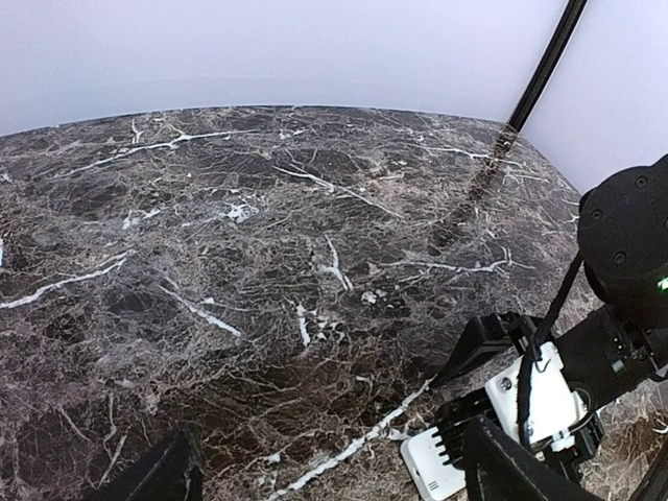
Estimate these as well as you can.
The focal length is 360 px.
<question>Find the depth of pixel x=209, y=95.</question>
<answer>51.5 cm or so.</answer>
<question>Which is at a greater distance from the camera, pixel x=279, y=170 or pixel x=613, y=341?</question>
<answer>The more distant is pixel x=279, y=170.</answer>
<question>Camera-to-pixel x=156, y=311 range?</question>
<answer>It's about 27.2 cm away.</answer>
